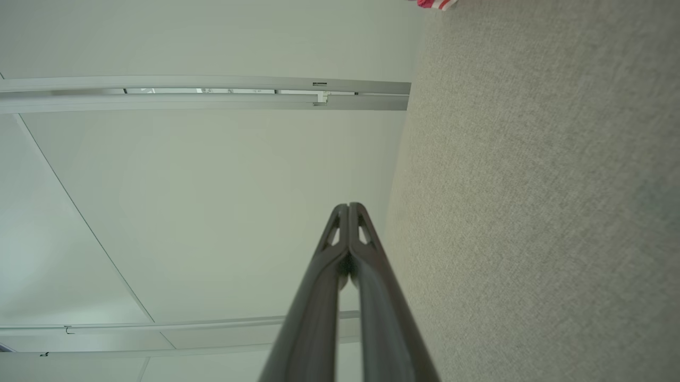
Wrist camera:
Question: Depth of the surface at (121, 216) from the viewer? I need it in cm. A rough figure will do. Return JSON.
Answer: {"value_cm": 72}

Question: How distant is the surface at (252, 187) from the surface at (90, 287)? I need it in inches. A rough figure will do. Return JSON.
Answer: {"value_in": 28}

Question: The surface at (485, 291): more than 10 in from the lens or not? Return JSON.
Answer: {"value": false}

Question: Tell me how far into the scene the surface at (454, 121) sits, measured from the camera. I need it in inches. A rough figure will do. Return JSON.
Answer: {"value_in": 9}

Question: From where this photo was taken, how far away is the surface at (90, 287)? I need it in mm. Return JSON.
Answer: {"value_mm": 859}

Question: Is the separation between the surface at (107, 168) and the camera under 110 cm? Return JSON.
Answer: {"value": true}

